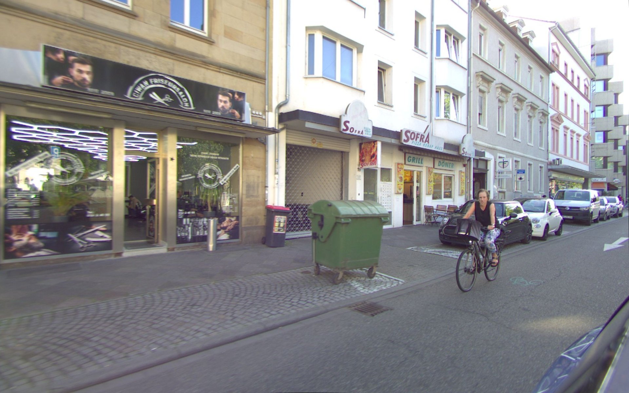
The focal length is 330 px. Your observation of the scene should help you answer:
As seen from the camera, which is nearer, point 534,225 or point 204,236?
point 204,236

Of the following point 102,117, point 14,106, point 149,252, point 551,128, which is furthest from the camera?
point 551,128

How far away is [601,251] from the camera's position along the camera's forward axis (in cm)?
903

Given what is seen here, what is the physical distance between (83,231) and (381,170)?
10650mm

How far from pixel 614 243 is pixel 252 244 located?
11.4 metres

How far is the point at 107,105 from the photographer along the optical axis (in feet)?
19.4

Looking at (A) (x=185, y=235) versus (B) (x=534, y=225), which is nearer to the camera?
(A) (x=185, y=235)

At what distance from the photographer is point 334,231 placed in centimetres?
583

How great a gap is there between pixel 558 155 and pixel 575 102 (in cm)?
910

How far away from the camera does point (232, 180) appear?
9110 millimetres

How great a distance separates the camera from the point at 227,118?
7396 mm

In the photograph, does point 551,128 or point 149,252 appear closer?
point 149,252

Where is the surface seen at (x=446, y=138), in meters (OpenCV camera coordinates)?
(6.28, -2.41, 14.98)

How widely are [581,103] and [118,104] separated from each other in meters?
44.9

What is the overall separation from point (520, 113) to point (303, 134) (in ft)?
65.6

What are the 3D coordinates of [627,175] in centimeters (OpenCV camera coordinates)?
(5510, -290, 5657)

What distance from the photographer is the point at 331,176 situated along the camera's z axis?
41.2 feet

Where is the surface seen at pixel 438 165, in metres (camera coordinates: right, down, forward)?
(6.14, -1.26, 15.53)

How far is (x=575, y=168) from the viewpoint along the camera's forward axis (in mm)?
28938

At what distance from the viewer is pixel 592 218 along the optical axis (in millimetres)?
17529

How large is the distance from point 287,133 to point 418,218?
7.56 metres

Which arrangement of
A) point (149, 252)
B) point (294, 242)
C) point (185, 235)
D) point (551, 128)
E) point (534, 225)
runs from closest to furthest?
point (149, 252) < point (185, 235) < point (294, 242) < point (534, 225) < point (551, 128)

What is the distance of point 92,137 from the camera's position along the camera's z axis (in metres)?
9.09
